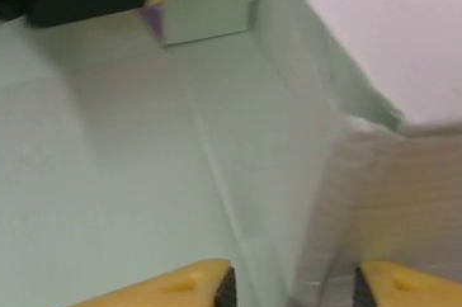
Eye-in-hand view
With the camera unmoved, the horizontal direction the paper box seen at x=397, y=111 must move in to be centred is left.
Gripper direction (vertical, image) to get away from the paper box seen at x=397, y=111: down.
